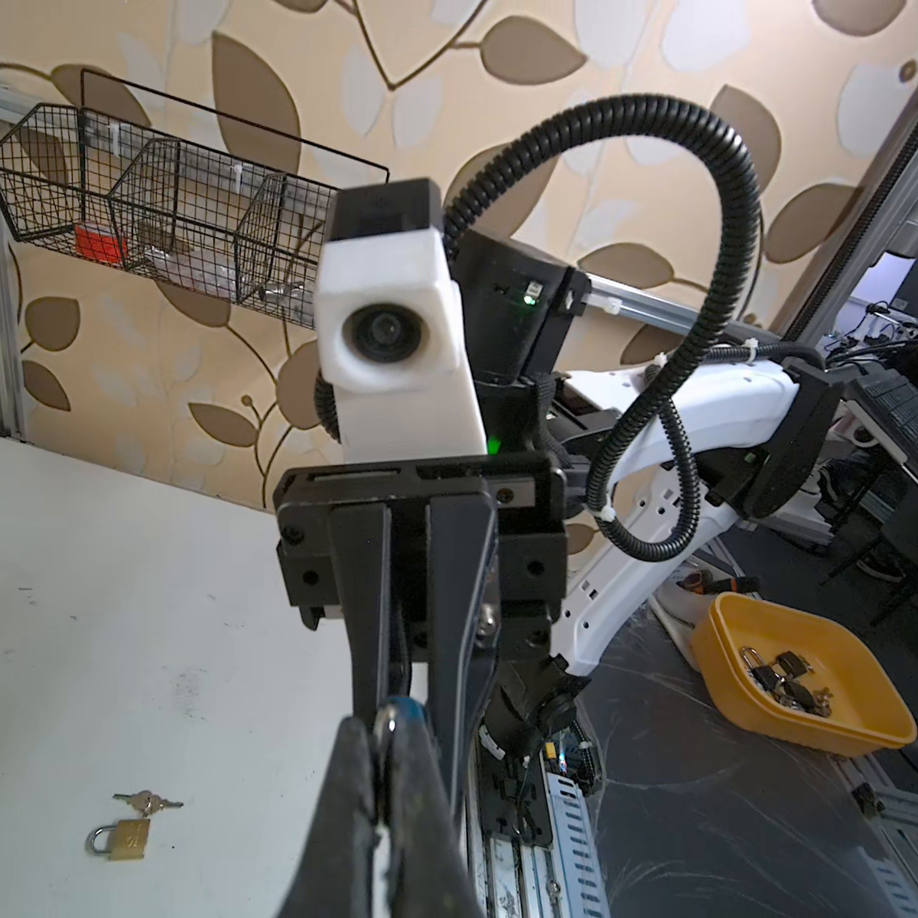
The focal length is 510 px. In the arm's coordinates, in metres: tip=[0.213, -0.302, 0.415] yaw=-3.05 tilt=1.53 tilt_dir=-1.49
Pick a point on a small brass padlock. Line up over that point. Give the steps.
Small brass padlock: at (129, 833)
Spot straight below the gripper: below the image
Gap right in the image ~ -0.117 m
Gap up in the image ~ 0.166 m
Image right, in the arm's axes = (cos(yaw), sin(yaw)) = (cos(-3.05), sin(-3.05)) = (-0.996, -0.091)
Image up, in the arm's axes = (-sin(yaw), cos(yaw)) = (0.091, -0.996)
Move = gap right * image right + gap up * image up = -0.117 * (-0.996, -0.091) + 0.166 * (0.091, -0.996) = (0.132, -0.155) m
Goal = tip + move = (0.213, -0.302) + (0.132, -0.155) = (0.345, -0.457) m
Distance to move = sqrt(0.132**2 + (-0.155)**2) = 0.204 m
Lined up already (within 0.02 m)? 0.204 >= 0.02, so no
